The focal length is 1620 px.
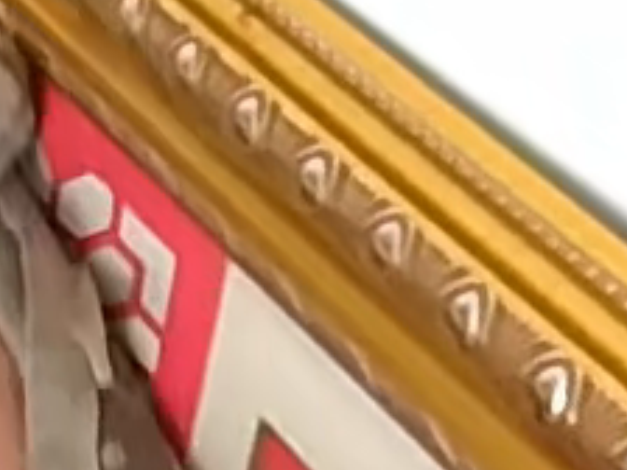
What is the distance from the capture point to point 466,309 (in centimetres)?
31.0

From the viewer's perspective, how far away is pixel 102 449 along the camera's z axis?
43.5 centimetres

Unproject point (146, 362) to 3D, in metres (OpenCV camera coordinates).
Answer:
(-0.047, 0.036, 0.451)

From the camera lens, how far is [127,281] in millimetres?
448

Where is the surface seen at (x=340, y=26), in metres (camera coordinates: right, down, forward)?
(0.005, -0.045, 0.356)

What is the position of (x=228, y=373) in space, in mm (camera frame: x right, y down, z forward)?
(-22, 36, 418)

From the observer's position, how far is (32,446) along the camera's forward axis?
427mm

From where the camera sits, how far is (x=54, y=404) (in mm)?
429

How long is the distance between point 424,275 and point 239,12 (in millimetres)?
83

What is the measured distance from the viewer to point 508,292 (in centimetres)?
30.7

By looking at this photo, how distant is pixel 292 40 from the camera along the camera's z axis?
0.354 metres

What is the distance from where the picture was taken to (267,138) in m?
0.344

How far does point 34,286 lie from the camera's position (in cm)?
43.7
